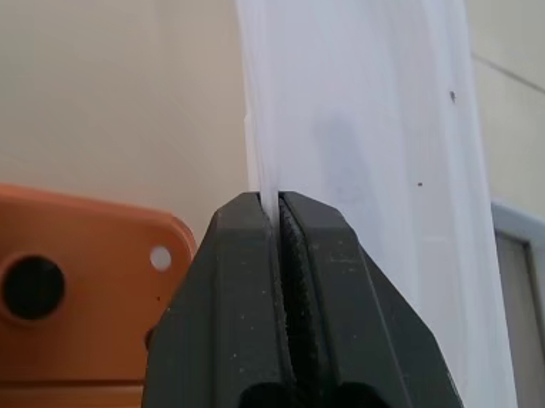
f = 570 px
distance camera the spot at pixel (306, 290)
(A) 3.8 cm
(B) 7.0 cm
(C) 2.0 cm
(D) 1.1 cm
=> B
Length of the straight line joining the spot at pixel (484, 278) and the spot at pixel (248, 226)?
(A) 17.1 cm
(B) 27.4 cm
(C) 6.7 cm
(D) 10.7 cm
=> D
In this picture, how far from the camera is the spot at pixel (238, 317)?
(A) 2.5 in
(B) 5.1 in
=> A
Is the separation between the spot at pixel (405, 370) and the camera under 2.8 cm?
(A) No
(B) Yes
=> A
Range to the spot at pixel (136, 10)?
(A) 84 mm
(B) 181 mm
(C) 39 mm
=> B
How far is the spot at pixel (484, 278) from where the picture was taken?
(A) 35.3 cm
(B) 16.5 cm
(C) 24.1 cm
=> B
